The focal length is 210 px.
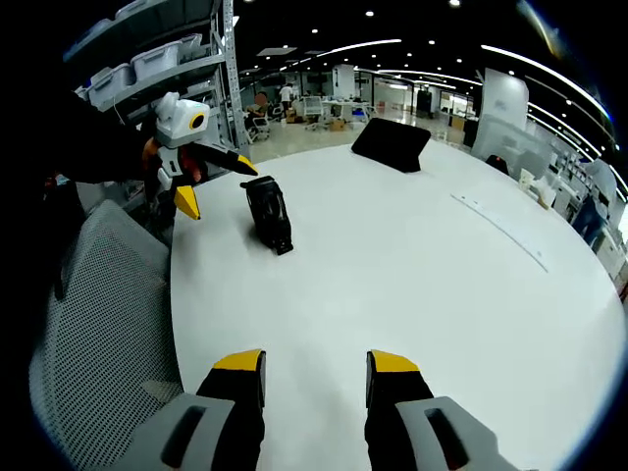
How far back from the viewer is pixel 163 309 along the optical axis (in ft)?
0.80

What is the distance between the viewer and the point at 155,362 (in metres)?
0.17

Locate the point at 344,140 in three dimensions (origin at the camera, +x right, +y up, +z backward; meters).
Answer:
(0.479, 1.858, -3.206)

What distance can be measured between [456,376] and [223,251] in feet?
1.15

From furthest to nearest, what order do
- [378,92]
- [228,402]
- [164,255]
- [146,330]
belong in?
1. [378,92]
2. [164,255]
3. [146,330]
4. [228,402]

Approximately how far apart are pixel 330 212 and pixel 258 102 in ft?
18.13

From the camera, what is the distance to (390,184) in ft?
1.38

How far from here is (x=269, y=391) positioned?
0.16 meters

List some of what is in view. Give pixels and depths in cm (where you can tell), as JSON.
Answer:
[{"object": "tape measure", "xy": [267, 211], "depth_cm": 28.8}, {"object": "grey mesh chair", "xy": [108, 324]}]

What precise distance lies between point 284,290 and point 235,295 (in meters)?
0.06

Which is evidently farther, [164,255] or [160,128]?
[164,255]

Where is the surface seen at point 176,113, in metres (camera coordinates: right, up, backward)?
(-0.210, 0.203, -0.207)

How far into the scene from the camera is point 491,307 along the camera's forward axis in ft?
0.61

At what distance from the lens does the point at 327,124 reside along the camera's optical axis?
12.850 ft

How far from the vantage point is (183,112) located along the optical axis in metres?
0.21

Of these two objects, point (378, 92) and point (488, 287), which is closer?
point (488, 287)

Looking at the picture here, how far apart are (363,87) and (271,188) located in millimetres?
6074

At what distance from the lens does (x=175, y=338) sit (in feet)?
0.64
